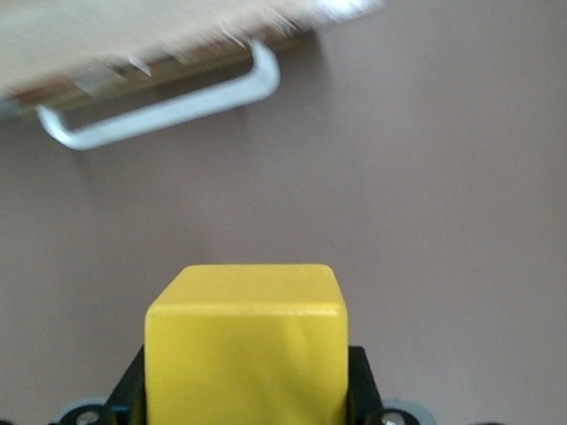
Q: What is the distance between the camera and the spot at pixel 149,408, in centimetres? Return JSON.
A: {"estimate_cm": 13.3}
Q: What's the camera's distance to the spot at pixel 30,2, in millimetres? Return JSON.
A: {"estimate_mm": 377}
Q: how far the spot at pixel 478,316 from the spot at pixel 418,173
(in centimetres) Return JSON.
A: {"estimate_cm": 17.0}
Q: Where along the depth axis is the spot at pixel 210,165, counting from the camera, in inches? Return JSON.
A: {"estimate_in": 20.9}
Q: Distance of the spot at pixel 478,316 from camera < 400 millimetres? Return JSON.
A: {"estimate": false}
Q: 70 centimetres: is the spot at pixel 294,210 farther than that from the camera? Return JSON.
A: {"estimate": false}
